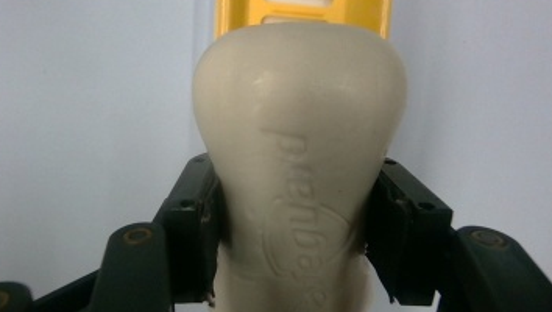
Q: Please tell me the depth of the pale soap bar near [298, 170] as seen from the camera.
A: That's 0.067 metres.
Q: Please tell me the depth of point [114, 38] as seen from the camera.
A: That's 0.196 metres.
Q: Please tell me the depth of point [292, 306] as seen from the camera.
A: That's 0.080 metres.
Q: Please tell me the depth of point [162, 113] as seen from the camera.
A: That's 0.206 metres.
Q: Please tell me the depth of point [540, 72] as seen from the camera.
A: That's 0.246 metres.
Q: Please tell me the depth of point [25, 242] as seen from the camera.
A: That's 0.200 metres.
